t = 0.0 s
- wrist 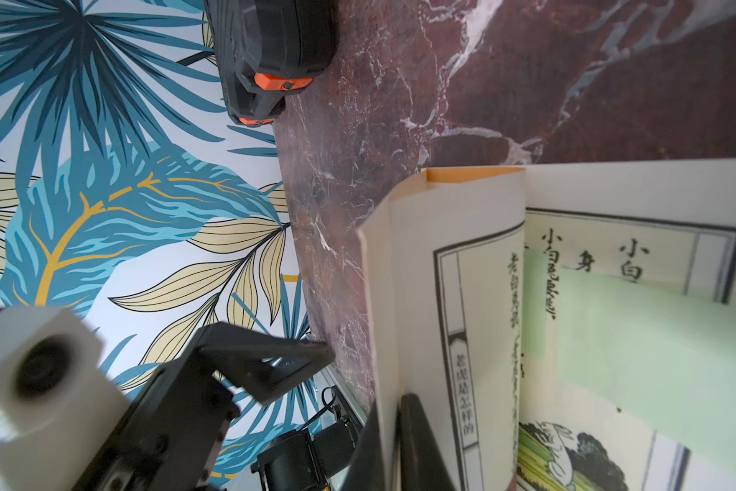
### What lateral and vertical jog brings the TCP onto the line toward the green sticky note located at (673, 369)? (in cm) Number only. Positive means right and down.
[+9.1, -1.3]

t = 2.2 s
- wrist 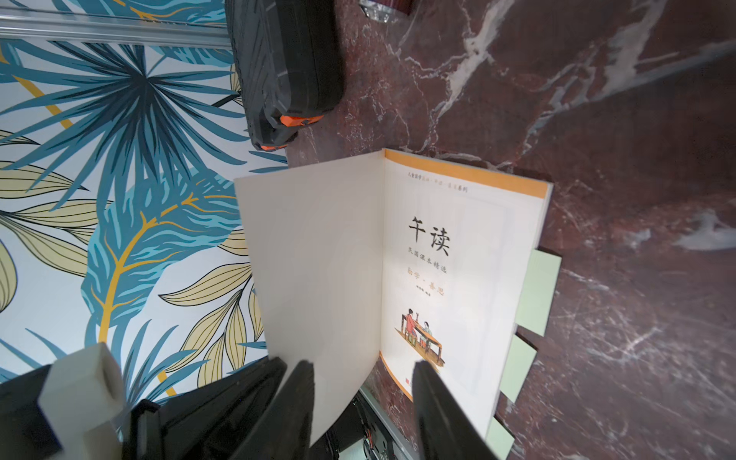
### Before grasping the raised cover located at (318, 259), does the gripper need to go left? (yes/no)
Yes

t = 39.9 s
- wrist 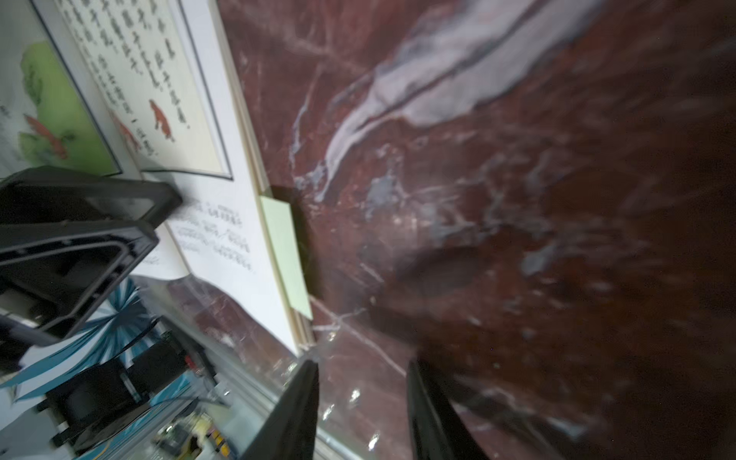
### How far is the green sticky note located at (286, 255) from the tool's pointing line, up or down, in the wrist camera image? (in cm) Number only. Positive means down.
-2.5

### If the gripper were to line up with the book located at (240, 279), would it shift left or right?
left

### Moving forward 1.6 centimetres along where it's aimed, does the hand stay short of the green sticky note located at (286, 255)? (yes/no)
Yes

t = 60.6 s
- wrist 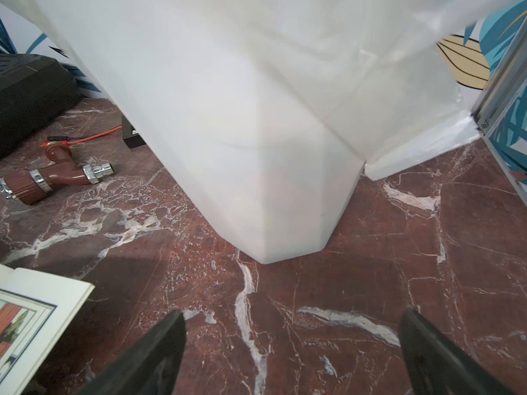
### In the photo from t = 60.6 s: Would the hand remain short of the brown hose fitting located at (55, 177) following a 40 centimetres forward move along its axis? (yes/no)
No

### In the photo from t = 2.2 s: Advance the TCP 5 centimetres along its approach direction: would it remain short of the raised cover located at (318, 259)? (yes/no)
Yes

